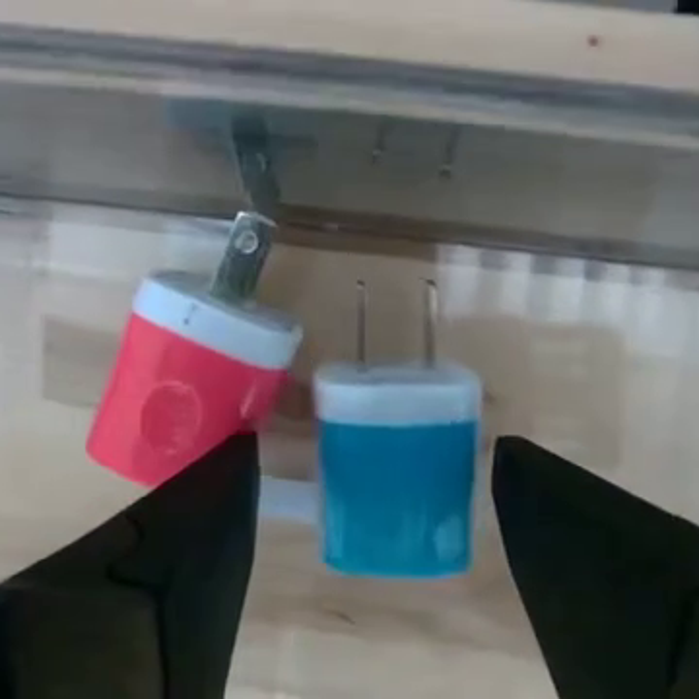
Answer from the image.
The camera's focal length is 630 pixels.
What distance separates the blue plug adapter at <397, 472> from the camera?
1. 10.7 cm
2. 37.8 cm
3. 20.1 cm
1
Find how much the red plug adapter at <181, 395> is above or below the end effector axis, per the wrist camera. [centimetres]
Up 1.1 cm
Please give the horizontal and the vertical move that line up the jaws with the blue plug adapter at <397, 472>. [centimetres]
Right 0.3 cm; down 0.1 cm
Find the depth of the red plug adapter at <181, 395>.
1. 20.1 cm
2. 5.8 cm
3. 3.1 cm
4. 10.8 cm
4
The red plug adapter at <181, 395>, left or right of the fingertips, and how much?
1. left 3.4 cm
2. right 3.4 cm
1
